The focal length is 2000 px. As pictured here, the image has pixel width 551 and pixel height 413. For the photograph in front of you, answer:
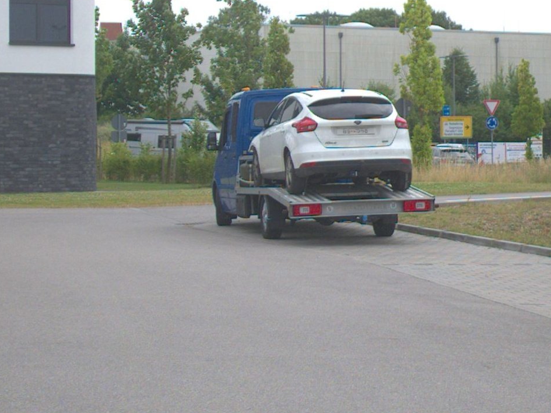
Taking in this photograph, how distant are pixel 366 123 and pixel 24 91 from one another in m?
21.9

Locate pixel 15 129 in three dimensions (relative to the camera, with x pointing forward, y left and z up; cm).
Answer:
(4817, 624, 184)

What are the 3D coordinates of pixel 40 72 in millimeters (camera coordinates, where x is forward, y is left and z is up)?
(48484, 5683, 3229)

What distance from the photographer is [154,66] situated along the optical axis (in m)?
58.4

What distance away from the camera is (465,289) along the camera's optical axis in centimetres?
1932

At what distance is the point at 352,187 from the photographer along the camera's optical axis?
28750 millimetres

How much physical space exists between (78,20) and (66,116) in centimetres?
244

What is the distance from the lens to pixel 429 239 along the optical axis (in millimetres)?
28504

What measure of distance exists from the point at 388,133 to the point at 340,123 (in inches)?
26.5

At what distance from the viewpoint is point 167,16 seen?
2311 inches

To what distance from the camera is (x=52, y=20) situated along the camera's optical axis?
48.9m

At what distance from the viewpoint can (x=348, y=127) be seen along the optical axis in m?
27.7

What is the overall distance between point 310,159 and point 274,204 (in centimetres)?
295

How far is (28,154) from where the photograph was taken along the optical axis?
4833 cm

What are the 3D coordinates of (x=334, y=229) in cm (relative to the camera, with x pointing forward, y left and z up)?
(2752, -82, -31)

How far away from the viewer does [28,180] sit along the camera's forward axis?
1904 inches

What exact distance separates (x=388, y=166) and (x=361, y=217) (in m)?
0.82

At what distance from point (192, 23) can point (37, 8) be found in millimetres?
10320
